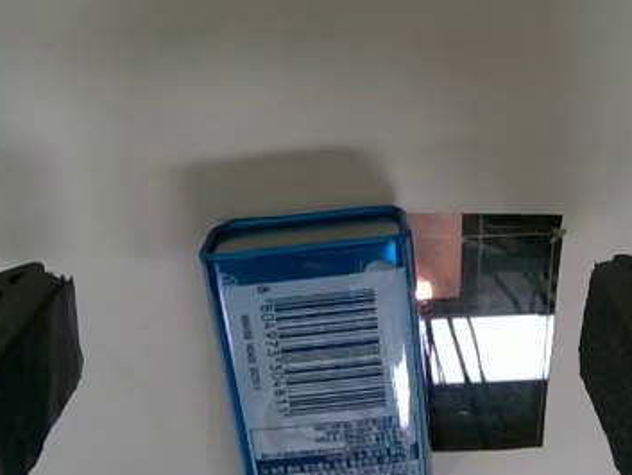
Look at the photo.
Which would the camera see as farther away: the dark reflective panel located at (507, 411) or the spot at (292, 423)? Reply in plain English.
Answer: The dark reflective panel located at (507, 411) is more distant.
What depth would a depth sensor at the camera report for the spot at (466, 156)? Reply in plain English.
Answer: The spot at (466, 156) sits about 5.4 in away.
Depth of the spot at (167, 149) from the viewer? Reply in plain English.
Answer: Looks like 5.4 in.
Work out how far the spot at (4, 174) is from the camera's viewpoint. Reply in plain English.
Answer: 5.5 in.
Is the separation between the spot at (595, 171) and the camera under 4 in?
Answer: No.
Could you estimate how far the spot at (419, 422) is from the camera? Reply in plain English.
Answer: Roughly 5.4 in from the viewpoint.
